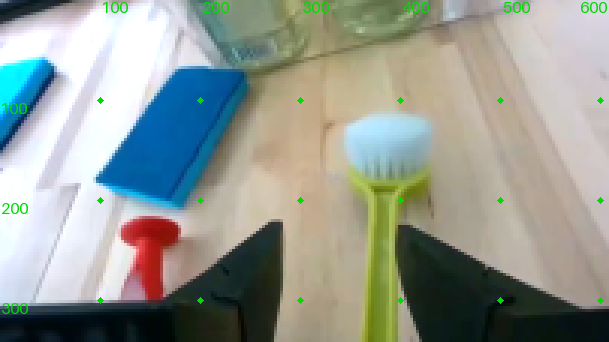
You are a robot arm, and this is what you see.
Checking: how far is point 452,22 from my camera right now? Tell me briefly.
The z-distance from the camera to point 452,22 is 0.218 m.

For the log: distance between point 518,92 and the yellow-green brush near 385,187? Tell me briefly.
As the crow flies, point 518,92 to the yellow-green brush near 385,187 is 0.101 m.

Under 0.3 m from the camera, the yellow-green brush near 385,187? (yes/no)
yes

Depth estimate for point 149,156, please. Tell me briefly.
The range from the camera to point 149,156 is 0.211 m.

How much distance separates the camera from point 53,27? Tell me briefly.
Seen from the camera, point 53,27 lies at a depth of 0.392 m.

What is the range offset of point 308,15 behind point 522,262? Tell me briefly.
Relative to point 522,262, point 308,15 is further back by 0.095 m.

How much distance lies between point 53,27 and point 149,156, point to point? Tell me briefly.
The 3D distance between point 53,27 and point 149,156 comes to 0.306 m.

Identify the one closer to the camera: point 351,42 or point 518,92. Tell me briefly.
Looking at point 351,42 and point 518,92, the camera sits closer to point 518,92.

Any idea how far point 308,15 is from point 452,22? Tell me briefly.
The straight-line distance between point 308,15 and point 452,22 is 0.095 m.

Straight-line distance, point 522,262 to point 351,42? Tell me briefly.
Measured in 3D, the distance from point 522,262 to point 351,42 is 0.170 m.

